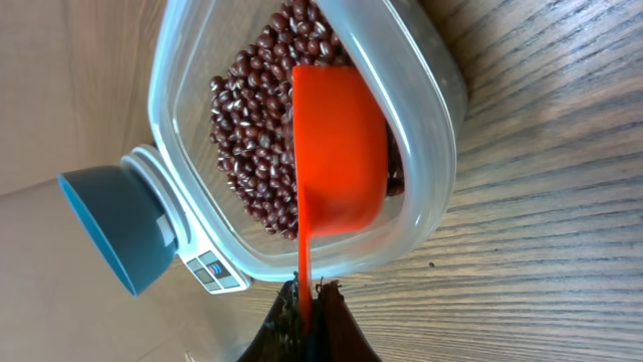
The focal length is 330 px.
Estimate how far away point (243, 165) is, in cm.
18.0
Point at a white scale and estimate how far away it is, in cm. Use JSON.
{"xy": [217, 275], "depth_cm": 41.6}
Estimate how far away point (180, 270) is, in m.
0.632
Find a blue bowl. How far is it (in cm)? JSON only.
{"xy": [117, 207], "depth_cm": 33.0}
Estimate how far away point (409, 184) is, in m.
0.080
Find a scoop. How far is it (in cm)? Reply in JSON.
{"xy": [349, 146], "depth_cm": 10.4}
